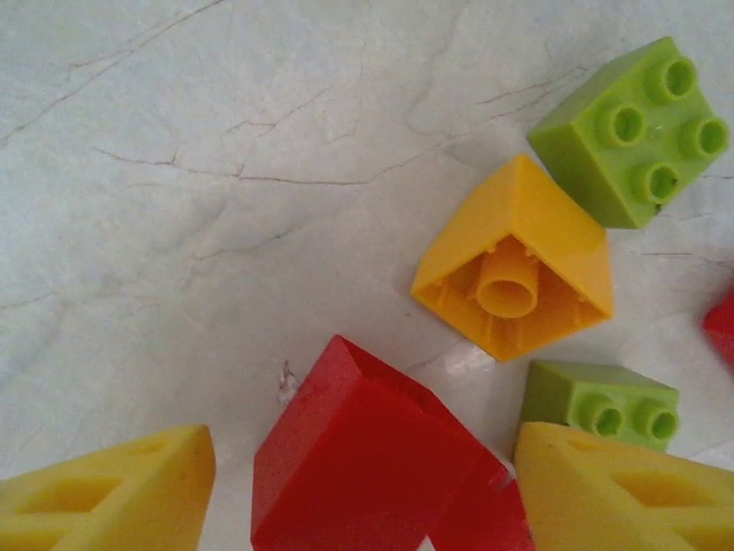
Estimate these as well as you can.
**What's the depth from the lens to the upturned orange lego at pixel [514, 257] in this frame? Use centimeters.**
9.8 cm.

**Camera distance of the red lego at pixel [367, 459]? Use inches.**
3.4 in.

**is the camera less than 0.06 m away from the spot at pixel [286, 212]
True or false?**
False.

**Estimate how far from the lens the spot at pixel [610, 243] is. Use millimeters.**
127 mm.

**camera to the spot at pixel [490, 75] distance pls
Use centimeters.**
11.3 cm.

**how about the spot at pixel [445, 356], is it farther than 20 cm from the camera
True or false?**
False.

